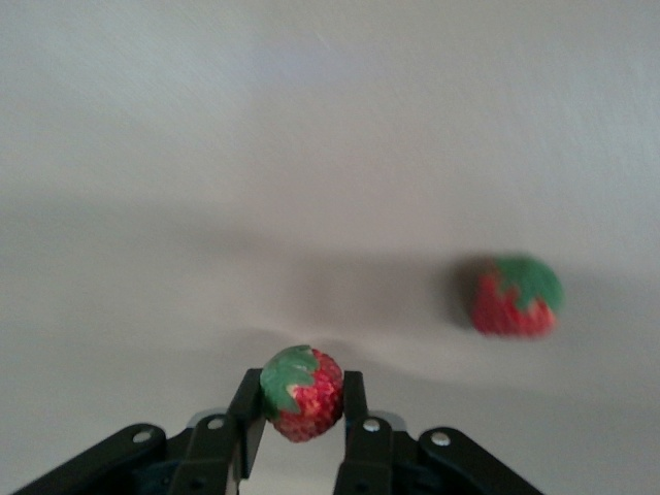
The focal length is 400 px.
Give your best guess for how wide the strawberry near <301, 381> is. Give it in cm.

roughly 2.7 cm

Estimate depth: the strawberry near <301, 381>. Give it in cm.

roughly 13.6 cm

